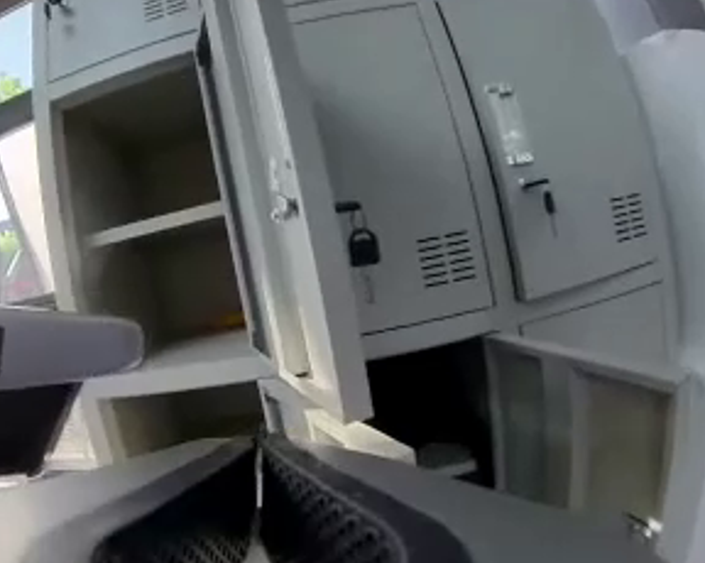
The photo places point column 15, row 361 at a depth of 10.4 centimeters.
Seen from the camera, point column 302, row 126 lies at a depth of 20.9 centimeters.
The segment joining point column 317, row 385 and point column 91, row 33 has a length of 57.3 centimeters.
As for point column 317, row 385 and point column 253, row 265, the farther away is point column 253, row 265.
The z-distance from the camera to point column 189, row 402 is 78.2 centimeters.
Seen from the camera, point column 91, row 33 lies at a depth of 38.5 centimeters.
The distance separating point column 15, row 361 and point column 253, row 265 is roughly 33.0 centimeters.
